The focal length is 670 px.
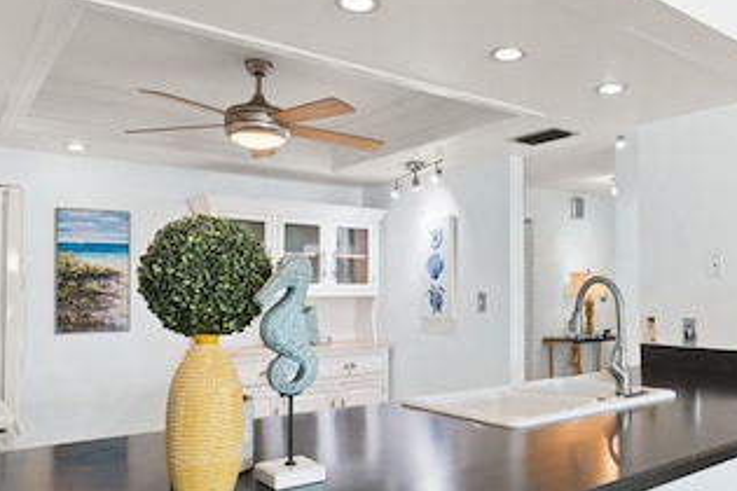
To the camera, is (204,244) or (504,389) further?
(504,389)

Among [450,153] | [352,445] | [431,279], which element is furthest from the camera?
[431,279]

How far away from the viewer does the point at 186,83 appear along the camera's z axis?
11.8 ft

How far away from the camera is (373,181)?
5581 mm

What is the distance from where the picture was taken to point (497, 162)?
4611 millimetres

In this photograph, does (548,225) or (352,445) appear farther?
(548,225)

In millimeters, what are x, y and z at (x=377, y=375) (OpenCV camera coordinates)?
(100, 1057, 5393)

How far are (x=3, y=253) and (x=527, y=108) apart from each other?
246 centimetres

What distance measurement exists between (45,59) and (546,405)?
2.17m

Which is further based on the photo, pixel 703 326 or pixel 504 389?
pixel 703 326

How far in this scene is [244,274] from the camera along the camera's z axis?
1176 millimetres

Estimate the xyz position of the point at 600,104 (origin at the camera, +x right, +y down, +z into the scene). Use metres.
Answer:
(1.05, -0.63, 2.96)

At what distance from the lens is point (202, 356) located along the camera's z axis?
1.13 m

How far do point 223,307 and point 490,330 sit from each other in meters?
3.65

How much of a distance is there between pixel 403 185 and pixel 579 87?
109 inches

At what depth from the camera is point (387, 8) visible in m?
2.06

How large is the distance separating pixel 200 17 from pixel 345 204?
3.66 m

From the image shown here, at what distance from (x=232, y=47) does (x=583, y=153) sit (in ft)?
8.08

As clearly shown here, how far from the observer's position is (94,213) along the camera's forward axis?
4.82 m

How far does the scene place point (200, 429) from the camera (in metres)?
1.10

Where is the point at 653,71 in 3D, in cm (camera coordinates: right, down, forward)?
(108, -65, 245)

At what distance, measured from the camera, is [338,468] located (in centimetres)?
135

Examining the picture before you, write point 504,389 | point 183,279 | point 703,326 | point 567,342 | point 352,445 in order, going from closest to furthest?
1. point 183,279
2. point 352,445
3. point 504,389
4. point 703,326
5. point 567,342
